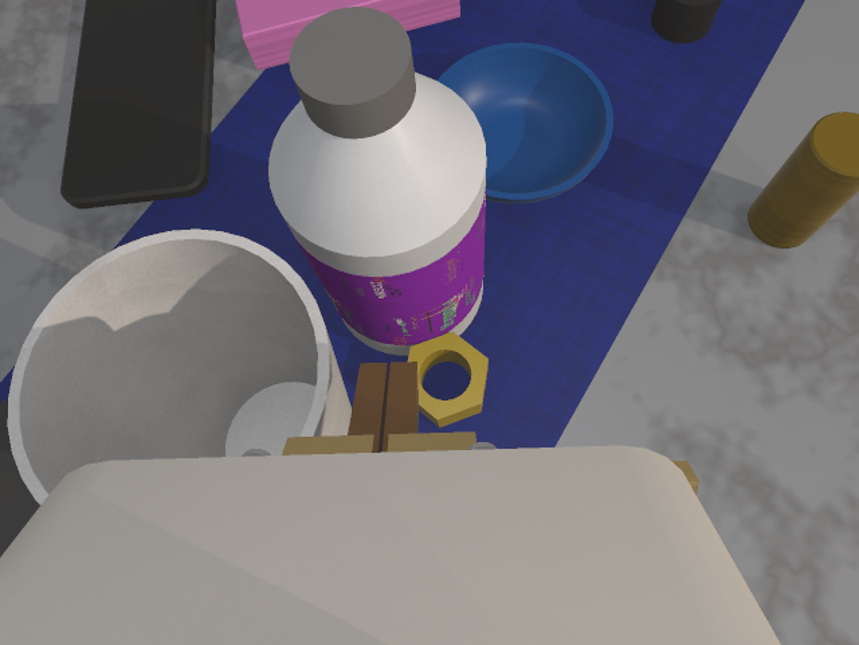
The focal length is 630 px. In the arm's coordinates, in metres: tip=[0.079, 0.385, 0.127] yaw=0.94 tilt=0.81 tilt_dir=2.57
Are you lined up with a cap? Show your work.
Cap: pixel (683, 19)
Spot straight below the gripper: (428, 454)
Gap right in the image ~ 0.131 m
Gap up in the image ~ 0.202 m
Image right, in the arm's axes = (cos(yaw), sin(yaw)) = (cos(0.94), sin(0.94)) = (0.590, 0.808)
Image up, in the arm's axes = (-sin(yaw), cos(yaw)) = (-0.808, 0.590)
Move = gap right * image right + gap up * image up = 0.131 * (0.590, 0.808) + 0.202 * (-0.808, 0.590) = (-0.086, 0.225) m
New position = tip + move = (0.079, 0.385) + (-0.086, 0.225) = (-0.007, 0.610) m
Distance to move = sqrt((-0.086)**2 + 0.225**2) = 0.241 m
Lined up (within 0.02 m)? 0.241 >= 0.02, so no
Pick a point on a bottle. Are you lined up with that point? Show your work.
Bottle: pixel (381, 182)
Spot straight below the gripper: (428, 454)
Gap right in the image ~ -0.003 m
Gap up in the image ~ 0.056 m
Image right, in the arm's axes = (cos(yaw), sin(yaw)) = (cos(0.94), sin(0.94)) = (0.590, 0.808)
Image up, in the arm's axes = (-sin(yaw), cos(yaw)) = (-0.808, 0.590)
Move = gap right * image right + gap up * image up = -0.003 * (0.590, 0.808) + 0.056 * (-0.808, 0.590) = (-0.047, 0.031) m
New position = tip + move = (0.079, 0.385) + (-0.047, 0.031) = (0.032, 0.416) m
Distance to move = sqrt((-0.047)**2 + 0.031**2) = 0.056 m
Lined up (within 0.02 m)? 0.056 >= 0.02, so no
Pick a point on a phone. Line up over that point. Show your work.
Phone: pixel (141, 102)
Spot straight below the gripper: (428, 454)
Gap right in the image ~ -0.142 m
Gap up in the image ~ 0.181 m
Image right, in the arm's axes = (cos(yaw), sin(yaw)) = (cos(0.94), sin(0.94)) = (0.590, 0.808)
Image up, in the arm's axes = (-sin(yaw), cos(yaw)) = (-0.808, 0.590)
Move = gap right * image right + gap up * image up = -0.142 * (0.590, 0.808) + 0.181 * (-0.808, 0.590) = (-0.230, -0.008) m
New position = tip + move = (0.079, 0.385) + (-0.230, -0.008) = (-0.151, 0.377) m
Distance to move = sqrt((-0.230)**2 + (-0.008)**2) = 0.230 m
Lined up already (within 0.02 m)? 0.230 >= 0.02, so no
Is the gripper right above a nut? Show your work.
Nut: pixel (454, 354)
Spot straight below the gripper: (428, 454)
Gap right in the image ~ 0.012 m
Gap up in the image ~ 0.039 m
Image right, in the arm's axes = (cos(yaw), sin(yaw)) = (cos(0.94), sin(0.94)) = (0.590, 0.808)
Image up, in the arm's axes = (-sin(yaw), cos(yaw)) = (-0.808, 0.590)
Move = gap right * image right + gap up * image up = 0.012 * (0.590, 0.808) + 0.039 * (-0.808, 0.590) = (-0.024, 0.033) m
New position = tip + move = (0.079, 0.385) + (-0.024, 0.033) = (0.055, 0.418) m
Distance to move = sqrt((-0.024)**2 + 0.033**2) = 0.041 m
Lined up (within 0.02 m)? 0.041 >= 0.02, so no
